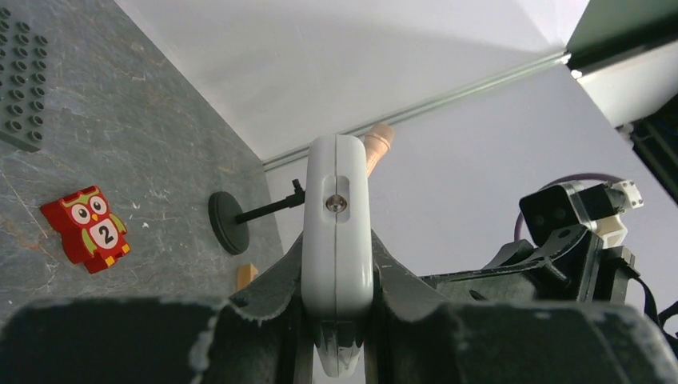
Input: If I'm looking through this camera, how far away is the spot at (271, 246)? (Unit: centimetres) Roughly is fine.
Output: about 81cm
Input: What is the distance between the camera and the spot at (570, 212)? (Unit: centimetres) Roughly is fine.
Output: about 24cm
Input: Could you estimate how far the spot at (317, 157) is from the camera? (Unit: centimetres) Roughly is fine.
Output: about 10cm
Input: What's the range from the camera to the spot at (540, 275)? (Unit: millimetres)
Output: about 193mm
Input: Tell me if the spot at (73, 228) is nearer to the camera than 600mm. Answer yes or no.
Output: yes
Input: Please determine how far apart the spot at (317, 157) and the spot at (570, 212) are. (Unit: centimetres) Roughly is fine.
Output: about 23cm
